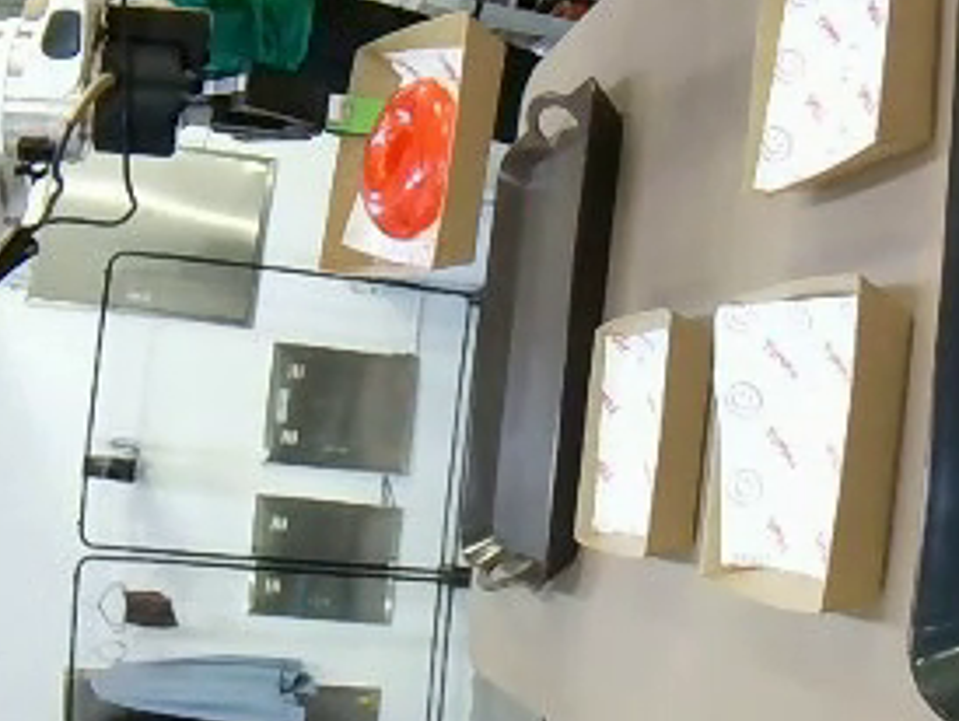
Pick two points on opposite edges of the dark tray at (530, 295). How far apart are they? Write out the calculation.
Actual size ≈ 39.1 cm
Opposite edges: (511, 578), (566, 94)
Size in pixels = √((566 − 511)² + (578 − 94)²) = 487 px
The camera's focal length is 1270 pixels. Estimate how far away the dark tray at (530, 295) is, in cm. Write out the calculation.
Depth = focal length × actual size / size in pixels = 1270 × 39.1 / 487 = 102.0 cm
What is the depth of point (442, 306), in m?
4.110
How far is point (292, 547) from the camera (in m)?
4.010
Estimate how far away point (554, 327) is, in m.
0.966
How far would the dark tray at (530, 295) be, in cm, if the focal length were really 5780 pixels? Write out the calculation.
Depth = focal length × actual size / size in pixels = 5780 × 39.1 / 487 = 464.1 cm
